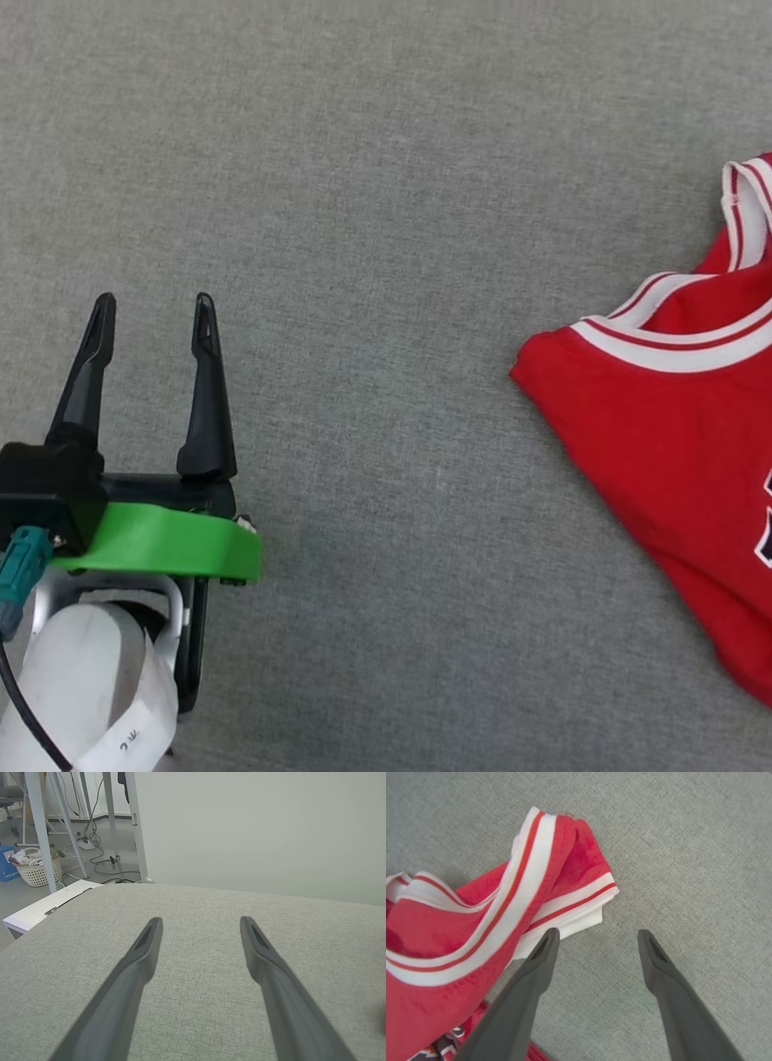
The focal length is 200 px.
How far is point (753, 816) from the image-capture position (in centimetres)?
14.1

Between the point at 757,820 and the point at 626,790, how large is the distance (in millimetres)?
106

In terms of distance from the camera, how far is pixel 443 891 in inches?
4.99

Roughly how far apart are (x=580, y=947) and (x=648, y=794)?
4.85 inches

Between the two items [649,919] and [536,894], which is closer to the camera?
[536,894]

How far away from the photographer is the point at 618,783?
5.47 inches

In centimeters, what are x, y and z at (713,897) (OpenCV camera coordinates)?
(10.1, -1.4, 14.2)

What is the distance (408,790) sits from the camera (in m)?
0.145

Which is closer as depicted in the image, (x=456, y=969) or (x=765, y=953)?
(x=456, y=969)

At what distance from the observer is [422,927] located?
0.116 m

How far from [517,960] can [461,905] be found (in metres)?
0.052

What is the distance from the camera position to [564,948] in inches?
5.86

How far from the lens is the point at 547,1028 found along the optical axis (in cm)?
15.7

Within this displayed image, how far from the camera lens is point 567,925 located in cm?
14.3

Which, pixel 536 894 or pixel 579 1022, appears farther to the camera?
pixel 579 1022

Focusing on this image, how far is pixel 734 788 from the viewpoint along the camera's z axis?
0.463ft

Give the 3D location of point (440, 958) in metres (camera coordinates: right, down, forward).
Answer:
(-0.076, 0.023, 0.112)

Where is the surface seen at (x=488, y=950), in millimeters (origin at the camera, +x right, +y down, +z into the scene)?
(-51, 20, 114)

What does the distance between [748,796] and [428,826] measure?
245 millimetres

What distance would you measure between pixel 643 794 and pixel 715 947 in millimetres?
128

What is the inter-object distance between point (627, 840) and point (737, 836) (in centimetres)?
8.6
